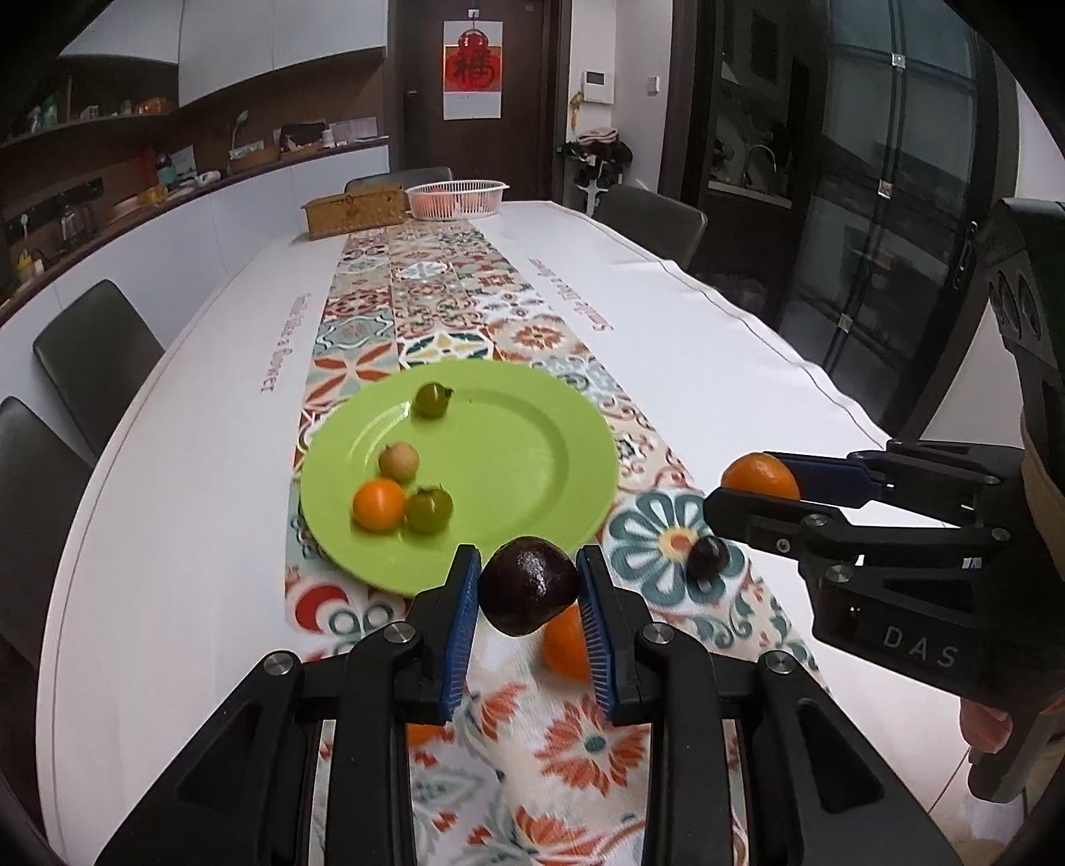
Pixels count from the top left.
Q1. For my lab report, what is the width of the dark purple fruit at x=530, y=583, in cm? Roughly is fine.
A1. 3 cm

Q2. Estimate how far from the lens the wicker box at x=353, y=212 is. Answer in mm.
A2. 810 mm

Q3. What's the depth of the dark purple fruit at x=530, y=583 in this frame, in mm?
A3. 106 mm

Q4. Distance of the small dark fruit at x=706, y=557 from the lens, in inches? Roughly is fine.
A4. 9 in

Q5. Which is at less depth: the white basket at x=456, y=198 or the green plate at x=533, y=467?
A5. the green plate

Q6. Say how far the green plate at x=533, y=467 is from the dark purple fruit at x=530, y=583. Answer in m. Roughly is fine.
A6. 0.18 m

